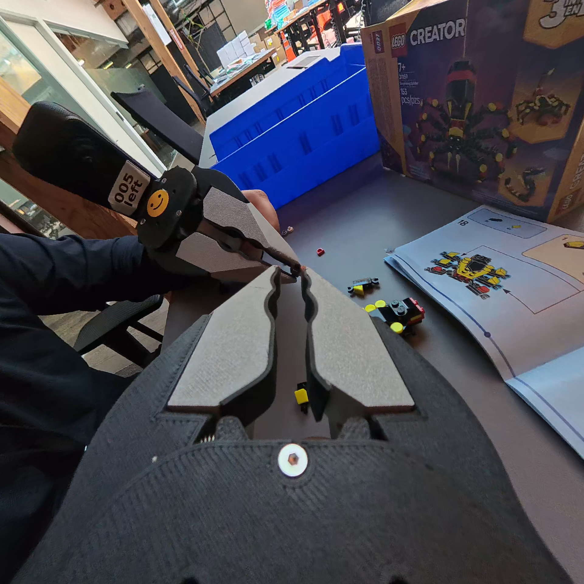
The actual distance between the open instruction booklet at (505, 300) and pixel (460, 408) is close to 12.4 cm.
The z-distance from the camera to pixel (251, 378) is 7.1 cm.
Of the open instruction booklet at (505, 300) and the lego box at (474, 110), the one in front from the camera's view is the open instruction booklet.
